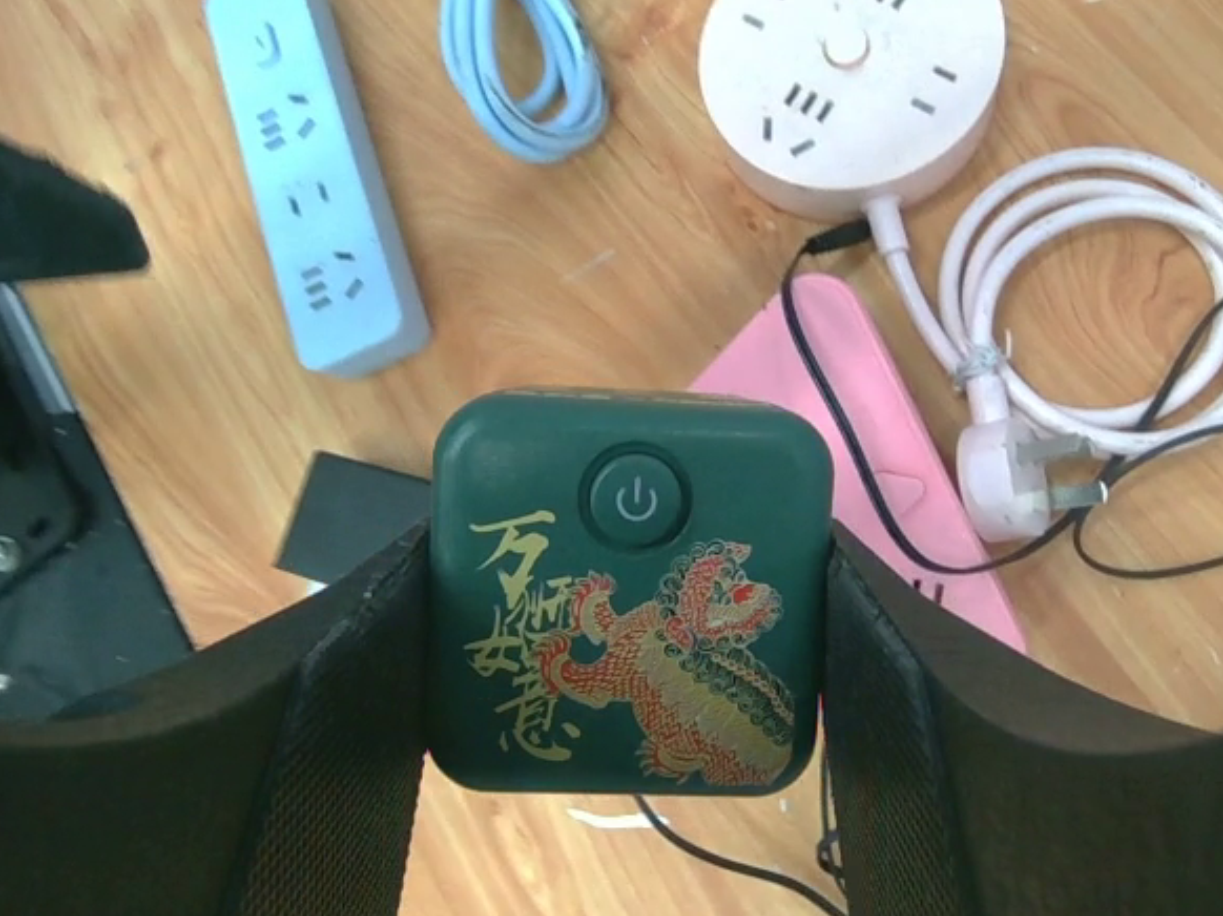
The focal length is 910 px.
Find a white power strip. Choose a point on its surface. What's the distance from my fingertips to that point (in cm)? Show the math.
Where the fingertips would meet: at (632, 542), depth ≈ 14.9 cm
White power strip: at (358, 322), depth ≈ 32.6 cm
Ahead = object depth − fingertip depth = 32.6 − 14.9 = 17.7 cm
Right of the fingertips ≈ -10.6 cm
Down from the fingertips ≈ -5.6 cm
Distance = √(ahead² + right² + down²) = √(17.7² + (-10.6)² + (-5.6)²) = 21.4 cm
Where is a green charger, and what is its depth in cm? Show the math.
Position in the image: (629, 507)
Opposite edges: (626, 790), (632, 393)
Size in the image = √((632 − 626)² + (790 − 393)²) = 397 px
Physical size ≈ 5.5 cm
Depth = focal length × physical size ÷ size in the image = 910 × 5.5 ÷ 397 = 12.6 cm
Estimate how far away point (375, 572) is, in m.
0.116
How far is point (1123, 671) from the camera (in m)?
0.276
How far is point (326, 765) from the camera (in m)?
0.088
